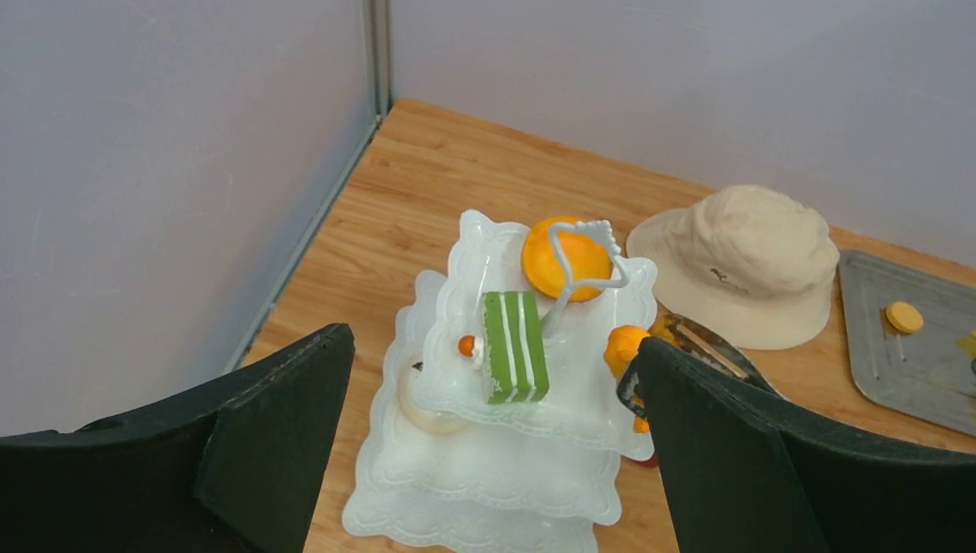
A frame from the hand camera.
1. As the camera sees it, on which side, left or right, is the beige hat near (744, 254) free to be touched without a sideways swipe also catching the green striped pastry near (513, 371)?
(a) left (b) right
(b)
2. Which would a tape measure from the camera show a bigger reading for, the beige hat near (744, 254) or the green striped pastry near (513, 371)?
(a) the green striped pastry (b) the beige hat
(b)
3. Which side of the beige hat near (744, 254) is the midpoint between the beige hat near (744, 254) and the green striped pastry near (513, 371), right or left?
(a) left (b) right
(a)
